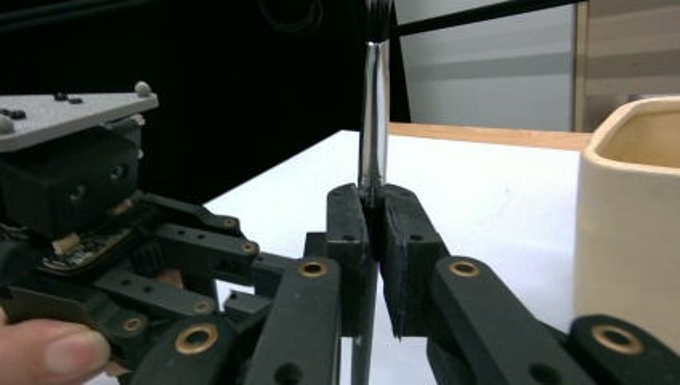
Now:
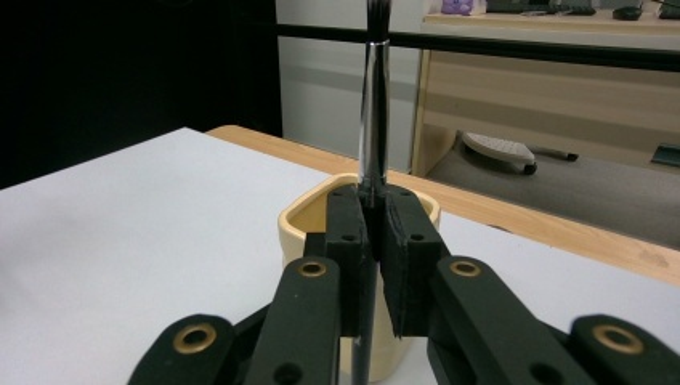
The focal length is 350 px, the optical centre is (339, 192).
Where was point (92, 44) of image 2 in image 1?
[244, 81]
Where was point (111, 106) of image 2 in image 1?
[262, 133]
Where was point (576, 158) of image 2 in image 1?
out of view
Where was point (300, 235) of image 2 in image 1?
[648, 170]
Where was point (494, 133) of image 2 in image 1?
out of view
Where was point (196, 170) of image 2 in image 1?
hidden
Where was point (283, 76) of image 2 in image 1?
[408, 78]
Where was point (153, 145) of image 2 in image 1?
[317, 149]
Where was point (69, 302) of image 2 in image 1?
hidden
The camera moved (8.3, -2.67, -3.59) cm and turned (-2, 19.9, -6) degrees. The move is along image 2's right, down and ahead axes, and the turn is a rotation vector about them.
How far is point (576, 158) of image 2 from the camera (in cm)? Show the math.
Same point in image 1: out of view, so can't triangulate
Depth: about 190.6 cm
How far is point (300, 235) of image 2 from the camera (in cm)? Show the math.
Same point in image 1: (648, 170)
Lens distortion: small
Corrected for the turn = (648, 170) rotated by (2, -19.9, 6) degrees = (479, 184)
Parallax in x = 479 - 300 = 179 px
Pixels from centre = 479 - 339 = 140 px
Depth = (focal length * move right - pixels from centre * move ahead) / parallax = (350 * 8.3 - 140 * (-3.59)) / 179 = (2905 - (-502.6)) / 179 = 3407.6 / 179 = 19.0 cm
